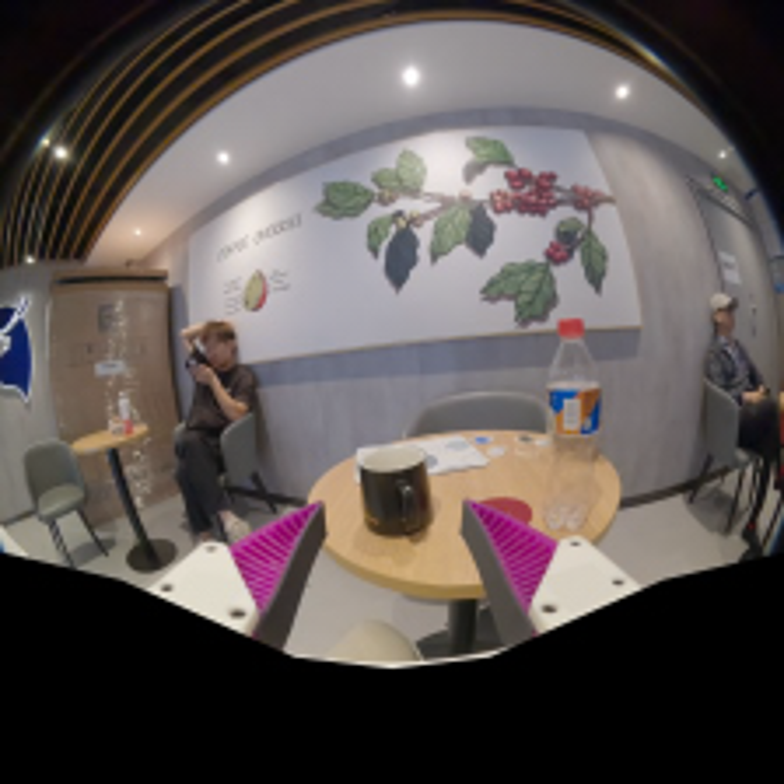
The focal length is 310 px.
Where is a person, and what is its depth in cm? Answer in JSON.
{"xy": [215, 414], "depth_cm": 176.6}
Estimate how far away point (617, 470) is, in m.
1.352
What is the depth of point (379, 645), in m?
0.353
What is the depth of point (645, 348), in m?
1.166
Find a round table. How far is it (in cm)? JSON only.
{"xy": [421, 561], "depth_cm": 31.3}
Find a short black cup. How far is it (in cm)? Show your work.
Pixel: (393, 491)
Edges: (362, 488), (428, 488)
Apparent span = 428 - 362 = 66 px
Actual span: about 8.4 cm
Depth = focal length * actual span / apparent span = 310 * 8.4 / 66 = 39.5 cm
